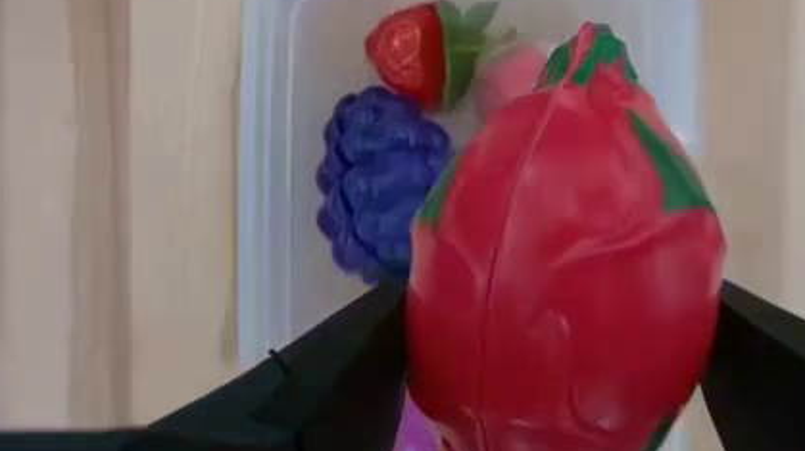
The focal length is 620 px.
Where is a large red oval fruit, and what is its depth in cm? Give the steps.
Pixel: (569, 242)
Endpoints: (411, 370), (707, 203)
Size in pixels = √((707 − 411)² + (370 − 203)²) = 340 px
True size ≈ 4.8 cm
Depth = focal length × true size / size in pixels = 620 × 4.8 / 340 = 8.8 cm
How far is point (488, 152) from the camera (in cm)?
8.5
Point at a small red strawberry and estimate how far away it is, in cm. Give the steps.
Pixel: (429, 41)
Endpoints: (400, 10), (473, 69)
Size in pixels = √((473 − 400)² + (69 − 10)²) = 94 px
True size ≈ 2.8 cm
Depth = focal length × true size / size in pixels = 620 × 2.8 / 94 = 18.5 cm
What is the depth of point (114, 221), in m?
0.225
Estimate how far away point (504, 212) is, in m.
0.081
